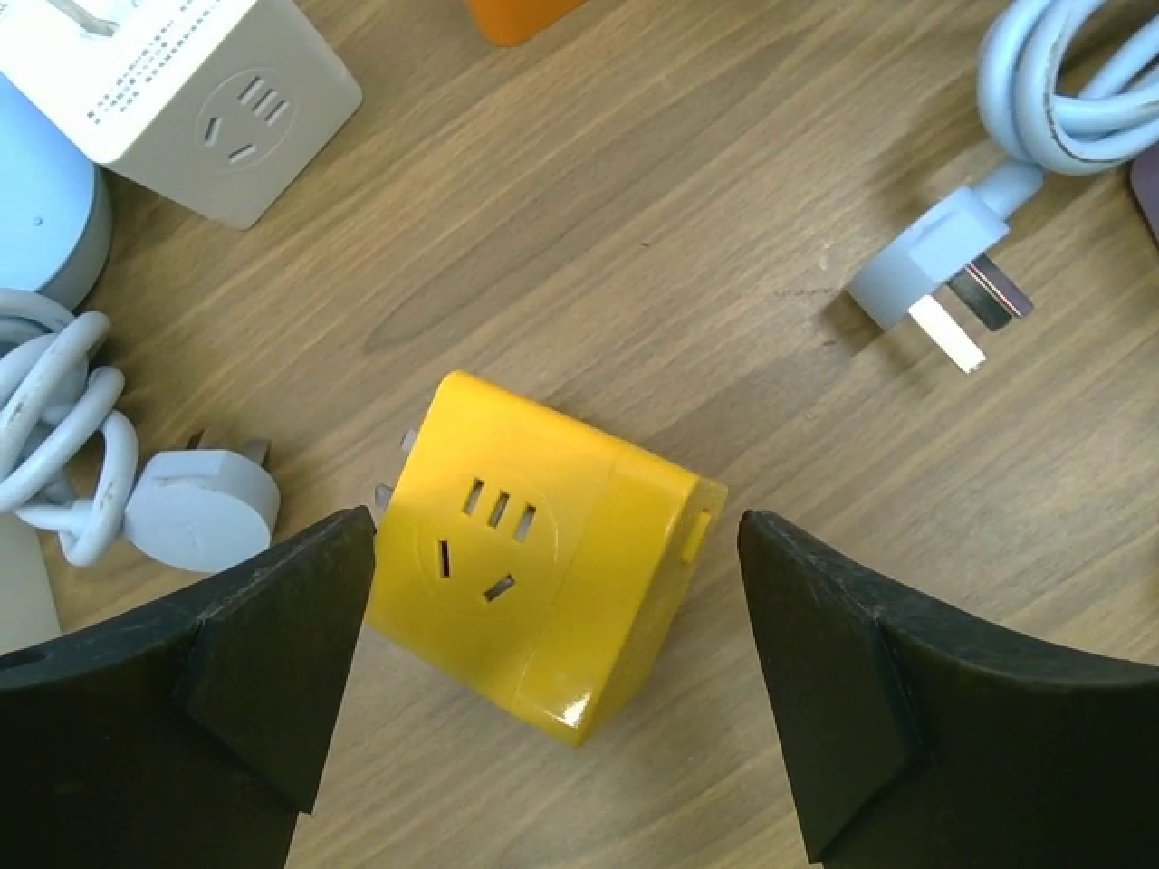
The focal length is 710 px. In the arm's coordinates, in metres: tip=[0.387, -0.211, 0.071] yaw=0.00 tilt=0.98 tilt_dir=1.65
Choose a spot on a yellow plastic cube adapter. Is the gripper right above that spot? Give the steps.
Yellow plastic cube adapter: pixel (544, 580)
Where the gripper would land: (556, 521)
Gap right in the image ≈ -0.001 m
Gap up in the image ≈ -0.011 m
Image right, in the arm's axes = (cos(yaw), sin(yaw)) = (cos(0.00), sin(0.00)) = (1.000, 0.000)
Image up, in the arm's axes = (-sin(yaw), cos(yaw)) = (0.000, 1.000)
Move = gap right × image right + gap up × image up = -0.001 × (1.000, 0.000) + (-0.011) × (0.000, 1.000) = (-0.001, -0.011) m
Goal = tip + move = (0.387, -0.211) + (-0.001, -0.011) = (0.386, -0.222) m
Length of the move = √((-0.001)² + (-0.011)²) = 0.011 m
Lined up (within 0.02 m)? 0.011 < 0.02, so yes
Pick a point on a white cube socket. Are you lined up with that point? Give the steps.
White cube socket: pixel (181, 91)
Where the gripper would land: (556, 521)
Gap right in the image ≈ -0.084 m
Gap up in the image ≈ 0.098 m
Image right, in the arm's axes = (cos(yaw), sin(yaw)) = (cos(0.00), sin(0.00)) = (1.000, 0.000)
Image up, in the arm's axes = (-sin(yaw), cos(yaw)) = (0.000, 1.000)
Move = gap right × image right + gap up × image up = -0.084 × (1.000, 0.000) + 0.098 × (0.000, 1.000) = (-0.084, 0.098) m
Goal = tip + move = (0.387, -0.211) + (-0.084, 0.098) = (0.303, -0.113) m
Length of the move = √((-0.084)² + 0.098²) = 0.129 m
Lined up (within 0.02 m)? 0.129 ≥ 0.02, so no
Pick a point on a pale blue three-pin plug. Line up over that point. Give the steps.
Pale blue three-pin plug: pixel (926, 256)
Where the gripper would land: (556, 521)
Gap right in the image ≈ 0.083 m
Gap up in the image ≈ 0.059 m
Image right, in the arm's axes = (cos(yaw), sin(yaw)) = (cos(0.00), sin(0.00)) = (1.000, 0.000)
Image up, in the arm's axes = (-sin(yaw), cos(yaw)) = (0.000, 1.000)
Move = gap right × image right + gap up × image up = 0.083 × (1.000, 0.000) + 0.059 × (0.000, 1.000) = (0.083, 0.059) m
Goal = tip + move = (0.387, -0.211) + (0.083, 0.059) = (0.470, -0.152) m
Length of the move = √(0.083² + 0.059²) = 0.102 m
Lined up already (within 0.02 m)? 0.102 ≥ 0.02, so no
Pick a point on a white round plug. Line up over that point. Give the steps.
White round plug: pixel (209, 507)
Where the gripper would land: (556, 521)
Gap right in the image ≈ -0.095 m
Gap up in the image ≈ 0.003 m
Image right, in the arm's axes = (cos(yaw), sin(yaw)) = (cos(0.00), sin(0.00)) = (1.000, 0.000)
Image up, in the arm's axes = (-sin(yaw), cos(yaw)) = (0.000, 1.000)
Move = gap right × image right + gap up × image up = -0.095 × (1.000, 0.000) + 0.003 × (0.000, 1.000) = (-0.095, 0.003) m
Goal = tip + move = (0.387, -0.211) + (-0.095, 0.003) = (0.292, -0.208) m
Length of the move = √((-0.095)² + 0.003²) = 0.095 m
Lined up already (within 0.02 m)? 0.095 ≥ 0.02, so no
